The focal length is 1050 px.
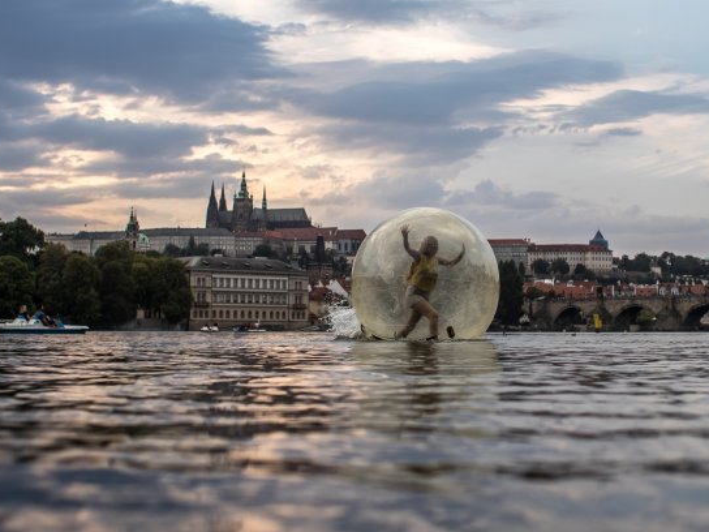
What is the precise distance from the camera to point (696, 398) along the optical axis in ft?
34.9

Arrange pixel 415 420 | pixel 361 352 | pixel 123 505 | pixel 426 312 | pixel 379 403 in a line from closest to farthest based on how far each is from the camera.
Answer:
pixel 123 505 < pixel 415 420 < pixel 379 403 < pixel 361 352 < pixel 426 312

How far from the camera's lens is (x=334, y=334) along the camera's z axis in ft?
152

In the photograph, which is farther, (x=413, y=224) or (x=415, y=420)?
(x=413, y=224)

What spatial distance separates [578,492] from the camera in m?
4.73

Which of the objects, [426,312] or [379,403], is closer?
[379,403]

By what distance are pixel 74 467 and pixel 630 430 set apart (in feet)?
12.7

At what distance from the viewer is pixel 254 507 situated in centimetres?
446

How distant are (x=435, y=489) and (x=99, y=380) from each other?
981 cm

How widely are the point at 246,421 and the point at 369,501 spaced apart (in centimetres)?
372

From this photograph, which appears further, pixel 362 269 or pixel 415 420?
pixel 362 269

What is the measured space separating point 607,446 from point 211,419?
3.32 meters

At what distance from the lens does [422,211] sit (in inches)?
1182

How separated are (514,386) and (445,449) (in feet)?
20.4

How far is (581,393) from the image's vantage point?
37.6ft

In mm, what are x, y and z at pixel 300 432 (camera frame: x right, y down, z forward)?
(-372, 1156, 7298)

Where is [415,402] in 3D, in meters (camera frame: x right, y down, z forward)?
(0.56, 1.25, 9.54)

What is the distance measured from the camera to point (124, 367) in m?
17.8

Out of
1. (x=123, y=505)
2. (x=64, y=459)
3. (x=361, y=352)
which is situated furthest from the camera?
(x=361, y=352)

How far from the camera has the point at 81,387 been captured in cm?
1224

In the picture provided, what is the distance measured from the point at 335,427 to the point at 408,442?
1136 mm

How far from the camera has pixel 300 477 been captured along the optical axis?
523 centimetres

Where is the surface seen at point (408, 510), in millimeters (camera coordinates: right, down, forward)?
(224, 1007, 4294)
